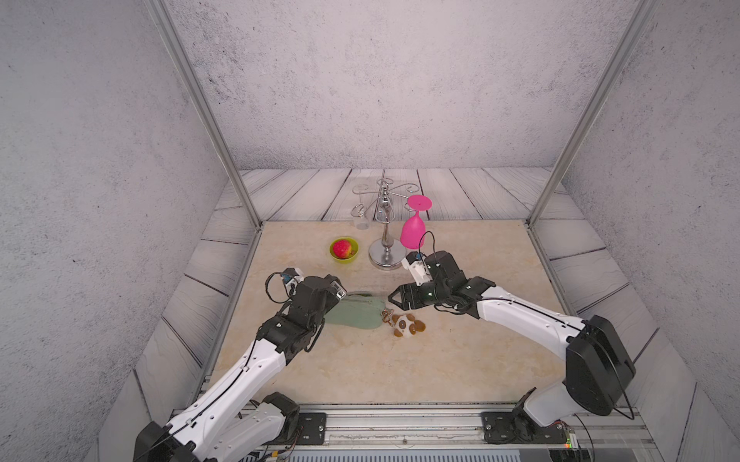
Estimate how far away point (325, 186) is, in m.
1.129
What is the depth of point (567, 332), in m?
0.466
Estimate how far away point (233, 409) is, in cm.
45.2
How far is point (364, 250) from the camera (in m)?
1.133
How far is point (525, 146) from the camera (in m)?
1.011
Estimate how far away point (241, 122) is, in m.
0.943
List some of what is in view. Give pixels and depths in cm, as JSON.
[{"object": "green bowl", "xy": [354, 246], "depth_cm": 109.9}, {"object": "silver glass holder stand", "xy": [387, 253], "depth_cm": 111.3}, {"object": "clear hanging glass", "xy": [362, 219], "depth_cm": 106.3}, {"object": "aluminium mounting rail", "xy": [418, 432], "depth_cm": 74.8}, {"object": "red apple", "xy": [341, 248], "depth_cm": 106.8}]
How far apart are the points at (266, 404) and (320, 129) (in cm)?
80.7
